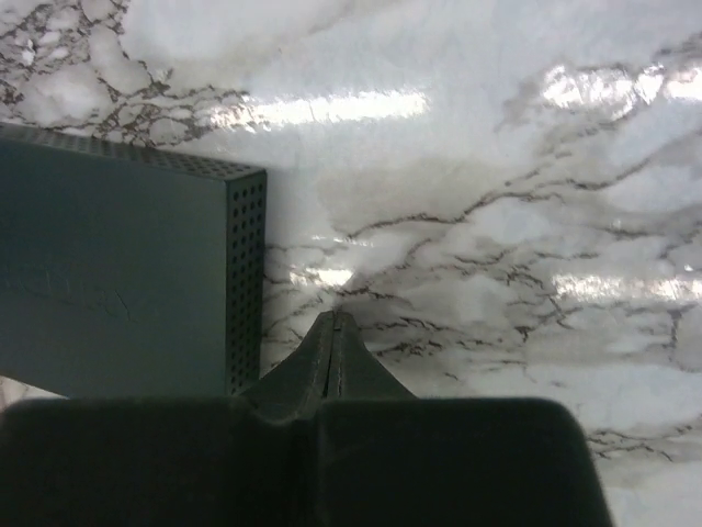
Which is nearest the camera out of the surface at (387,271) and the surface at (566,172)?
Pretty sure it's the surface at (566,172).
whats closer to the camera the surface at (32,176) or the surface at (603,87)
The closer one is the surface at (603,87).
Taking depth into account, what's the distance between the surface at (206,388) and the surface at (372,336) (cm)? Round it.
Roughly 6 cm in a straight line.
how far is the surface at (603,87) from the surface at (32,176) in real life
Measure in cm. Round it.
About 17 cm, straight-line.
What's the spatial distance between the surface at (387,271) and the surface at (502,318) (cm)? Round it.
I get 4 cm.
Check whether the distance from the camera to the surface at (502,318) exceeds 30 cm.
no
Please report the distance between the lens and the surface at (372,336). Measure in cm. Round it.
The depth is 15 cm.
